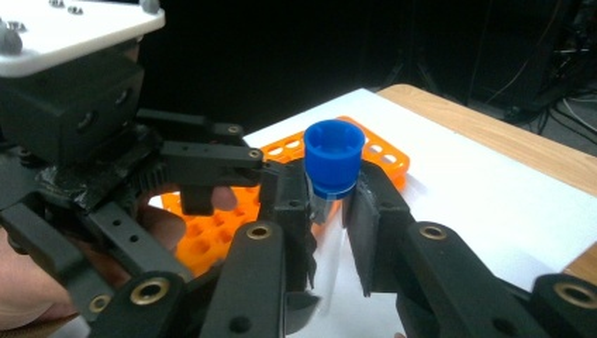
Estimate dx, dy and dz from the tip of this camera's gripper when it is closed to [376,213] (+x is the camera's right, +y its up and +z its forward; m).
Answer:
(0.010, -0.004, -0.039)

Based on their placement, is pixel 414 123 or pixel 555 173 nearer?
pixel 555 173

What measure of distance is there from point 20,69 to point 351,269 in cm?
26.0

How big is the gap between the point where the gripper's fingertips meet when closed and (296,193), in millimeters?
38

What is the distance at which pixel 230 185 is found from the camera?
0.518 ft

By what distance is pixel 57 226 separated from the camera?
12.1 centimetres

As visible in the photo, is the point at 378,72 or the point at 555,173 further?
the point at 378,72

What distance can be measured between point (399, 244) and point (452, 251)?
1.4 centimetres

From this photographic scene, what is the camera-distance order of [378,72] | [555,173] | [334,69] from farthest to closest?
1. [378,72]
2. [334,69]
3. [555,173]

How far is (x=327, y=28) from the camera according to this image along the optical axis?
49.06 inches

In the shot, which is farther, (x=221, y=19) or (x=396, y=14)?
(x=396, y=14)

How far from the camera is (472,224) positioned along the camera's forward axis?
0.981 ft

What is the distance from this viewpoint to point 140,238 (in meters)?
0.11

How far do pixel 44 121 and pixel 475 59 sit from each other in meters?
1.53

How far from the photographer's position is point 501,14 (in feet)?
3.87

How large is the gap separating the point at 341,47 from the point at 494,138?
1.04 m

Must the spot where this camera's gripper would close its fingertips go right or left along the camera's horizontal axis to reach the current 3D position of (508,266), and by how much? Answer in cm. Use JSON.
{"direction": "right", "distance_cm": 17.2}

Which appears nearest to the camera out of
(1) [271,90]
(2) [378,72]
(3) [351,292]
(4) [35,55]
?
(4) [35,55]

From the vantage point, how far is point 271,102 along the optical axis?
1.20m

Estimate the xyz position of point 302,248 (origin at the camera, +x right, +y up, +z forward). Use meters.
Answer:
(0.001, -0.020, 0.075)

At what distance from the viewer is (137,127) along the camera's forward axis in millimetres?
149

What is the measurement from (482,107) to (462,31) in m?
0.37

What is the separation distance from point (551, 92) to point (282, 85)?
1276mm

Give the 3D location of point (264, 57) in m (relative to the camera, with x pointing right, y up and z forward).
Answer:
(-0.121, 0.400, 1.098)

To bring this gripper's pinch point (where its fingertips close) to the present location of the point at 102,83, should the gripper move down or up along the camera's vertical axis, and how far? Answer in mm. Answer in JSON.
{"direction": "up", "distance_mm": 40}

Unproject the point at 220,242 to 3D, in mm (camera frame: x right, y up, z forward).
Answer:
(-68, -65, 267)

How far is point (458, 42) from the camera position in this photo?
4.293ft
